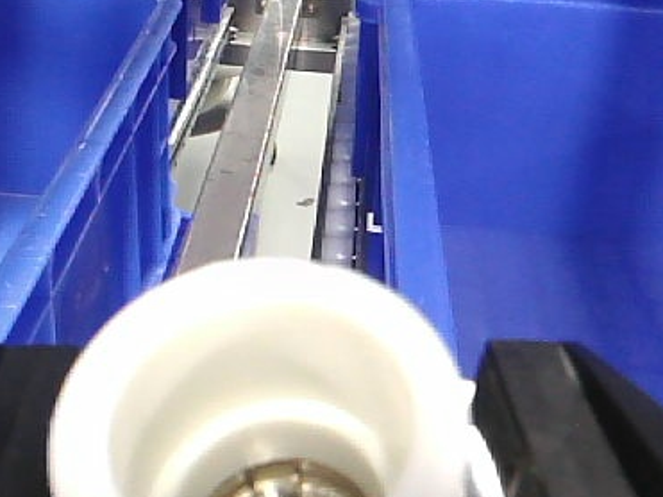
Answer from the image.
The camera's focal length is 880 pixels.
[request] In this image, which is closer: the spot at pixel (635,63) or the white plastic valve @ (263,376)?
[reply] Looks like the white plastic valve @ (263,376).
[request] Please give distance of the spot at pixel (635,63) from the white plastic valve @ (263,376). (in cm) Round it.
[reply] It comes to 49 centimeters.
[request] The spot at pixel (392,186) or the spot at pixel (283,354): which one is nearer the camera?
[reply] The spot at pixel (283,354) is in front.
[request] Am I right that the spot at pixel (274,294) is closer to the camera than the spot at pixel (617,113), or not? Reply YES or NO.
[reply] YES
[request] Ranking the spot at pixel (431,99) and the spot at pixel (50,415) by distance from the camera, which comes out farther?
[reply] Looks like the spot at pixel (431,99).
[request] Say how far the spot at pixel (50,415) is from the spot at pixel (617,113). (in cm) Round it.
[reply] Roughly 52 centimeters in a straight line.
[request] I need the actual distance from the spot at pixel (431,99) to the spot at pixel (274,294), not the on-screen one. (in cm) Round it.
[reply] It comes to 47 centimeters.
